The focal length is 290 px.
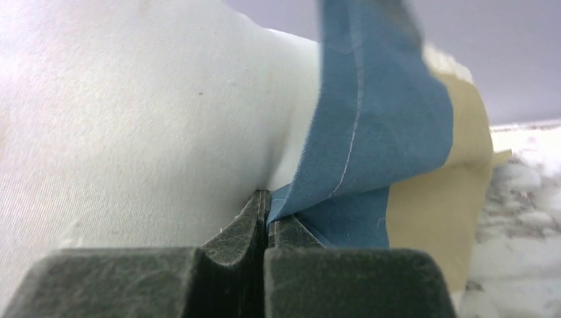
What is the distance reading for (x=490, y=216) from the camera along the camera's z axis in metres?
0.521

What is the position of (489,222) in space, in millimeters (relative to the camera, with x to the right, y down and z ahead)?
(378, 113, 516)

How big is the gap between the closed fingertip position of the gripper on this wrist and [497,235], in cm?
52.9

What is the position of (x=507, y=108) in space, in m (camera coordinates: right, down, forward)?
(0.450, -0.103, 0.565)

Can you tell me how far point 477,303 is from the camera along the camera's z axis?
46.4 cm

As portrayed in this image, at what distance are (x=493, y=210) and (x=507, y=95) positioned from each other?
22.0 centimetres

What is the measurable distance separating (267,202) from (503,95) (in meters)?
0.619

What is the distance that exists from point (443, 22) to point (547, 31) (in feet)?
0.462

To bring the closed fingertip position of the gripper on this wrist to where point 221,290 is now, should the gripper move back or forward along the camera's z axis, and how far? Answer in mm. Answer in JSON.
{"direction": "back", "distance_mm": 102}

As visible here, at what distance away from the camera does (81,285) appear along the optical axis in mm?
31

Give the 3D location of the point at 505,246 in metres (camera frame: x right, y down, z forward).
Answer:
(0.379, 0.146, 0.480)

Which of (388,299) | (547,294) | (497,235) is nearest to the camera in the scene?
(388,299)

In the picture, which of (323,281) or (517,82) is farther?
(517,82)

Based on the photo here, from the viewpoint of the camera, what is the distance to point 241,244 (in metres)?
0.080

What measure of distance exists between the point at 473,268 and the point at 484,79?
13.57 inches

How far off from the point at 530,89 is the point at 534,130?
0.306 ft

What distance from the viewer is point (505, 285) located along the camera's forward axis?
454 mm

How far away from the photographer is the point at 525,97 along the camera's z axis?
52.9cm

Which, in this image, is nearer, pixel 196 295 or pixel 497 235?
pixel 196 295

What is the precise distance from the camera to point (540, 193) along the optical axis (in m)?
0.489

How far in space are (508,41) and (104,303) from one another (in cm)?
61.1

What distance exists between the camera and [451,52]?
0.512 metres

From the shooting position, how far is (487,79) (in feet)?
1.728

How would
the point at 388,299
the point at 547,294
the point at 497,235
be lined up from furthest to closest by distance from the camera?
the point at 497,235 → the point at 547,294 → the point at 388,299

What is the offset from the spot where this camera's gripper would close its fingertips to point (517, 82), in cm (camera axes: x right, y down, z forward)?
(42.9, -16.0, 36.1)

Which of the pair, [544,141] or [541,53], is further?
[544,141]

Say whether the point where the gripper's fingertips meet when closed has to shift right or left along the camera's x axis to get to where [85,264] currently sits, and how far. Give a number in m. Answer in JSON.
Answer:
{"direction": "left", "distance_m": 0.017}
